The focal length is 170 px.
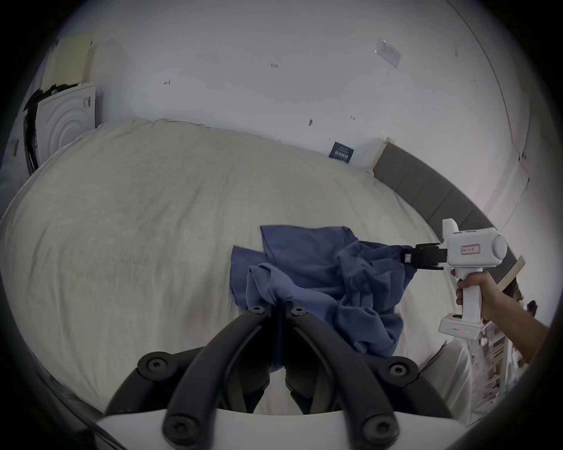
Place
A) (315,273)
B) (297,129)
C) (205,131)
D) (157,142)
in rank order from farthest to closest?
(297,129) → (205,131) → (157,142) → (315,273)

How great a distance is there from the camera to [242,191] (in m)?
0.391

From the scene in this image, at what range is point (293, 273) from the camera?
26.3 centimetres

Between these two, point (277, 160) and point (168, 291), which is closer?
point (168, 291)

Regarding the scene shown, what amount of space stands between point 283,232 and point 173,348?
0.897ft

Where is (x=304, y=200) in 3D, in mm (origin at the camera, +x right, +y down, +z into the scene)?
(63, -71, 459)

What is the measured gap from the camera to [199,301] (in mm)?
187

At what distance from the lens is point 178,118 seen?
0.795 metres

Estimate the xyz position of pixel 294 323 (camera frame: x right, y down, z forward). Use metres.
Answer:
(0.007, 0.050, 0.075)

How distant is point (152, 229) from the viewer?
229 mm

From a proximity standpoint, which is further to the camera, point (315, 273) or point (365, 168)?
point (365, 168)

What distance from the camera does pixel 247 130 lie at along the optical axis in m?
0.944

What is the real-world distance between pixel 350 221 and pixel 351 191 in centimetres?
23.3

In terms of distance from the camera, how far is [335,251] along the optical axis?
0.329 metres

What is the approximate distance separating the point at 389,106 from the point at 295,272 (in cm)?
137.9

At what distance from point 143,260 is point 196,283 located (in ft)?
0.307

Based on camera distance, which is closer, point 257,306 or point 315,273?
point 257,306

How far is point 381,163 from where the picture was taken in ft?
3.375

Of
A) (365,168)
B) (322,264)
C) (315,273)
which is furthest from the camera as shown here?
(365,168)

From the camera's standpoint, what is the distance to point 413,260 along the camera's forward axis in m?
0.282

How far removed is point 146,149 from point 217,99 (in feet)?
2.076

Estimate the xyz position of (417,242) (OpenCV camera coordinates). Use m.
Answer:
(0.543, 0.066, 0.525)

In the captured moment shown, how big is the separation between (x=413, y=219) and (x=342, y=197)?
0.438 m
